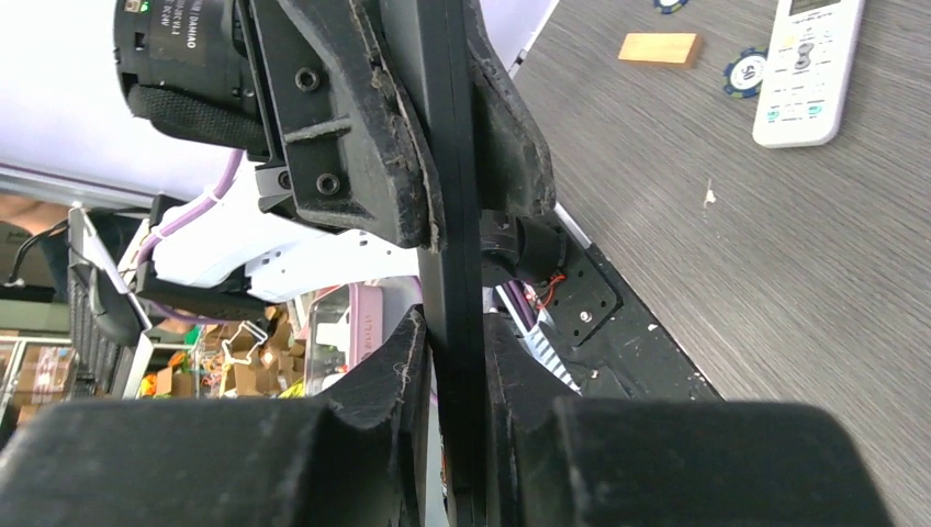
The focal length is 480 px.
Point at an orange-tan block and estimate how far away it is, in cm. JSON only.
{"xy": [657, 48], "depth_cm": 42.3}
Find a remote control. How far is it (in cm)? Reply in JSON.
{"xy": [450, 132], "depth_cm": 8.6}
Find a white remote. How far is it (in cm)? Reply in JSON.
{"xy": [808, 66], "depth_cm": 31.5}
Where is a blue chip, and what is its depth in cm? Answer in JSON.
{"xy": [746, 73], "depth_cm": 36.7}
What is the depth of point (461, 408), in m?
0.109
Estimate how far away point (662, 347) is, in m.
0.388
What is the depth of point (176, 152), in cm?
56.8
